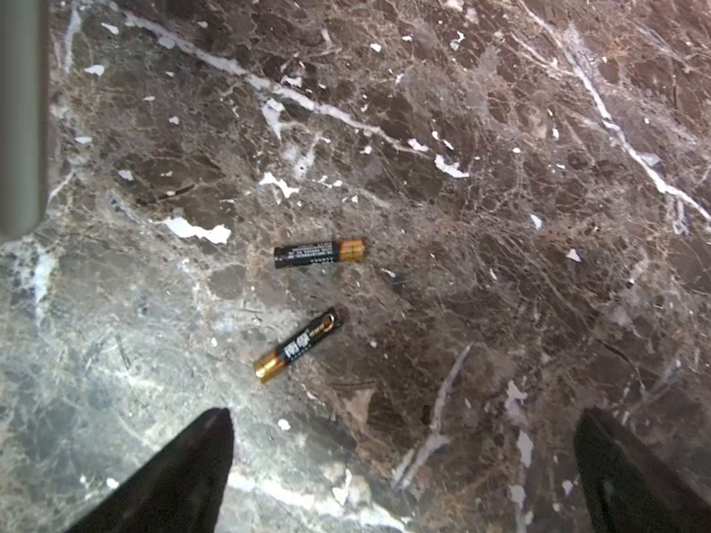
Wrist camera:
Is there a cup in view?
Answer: No, there isn't.
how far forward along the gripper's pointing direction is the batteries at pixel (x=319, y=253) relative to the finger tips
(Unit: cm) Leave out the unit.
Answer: 9.3
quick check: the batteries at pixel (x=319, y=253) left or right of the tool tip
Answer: left
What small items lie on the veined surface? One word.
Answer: Batteries
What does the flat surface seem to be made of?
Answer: Marble or similar stone
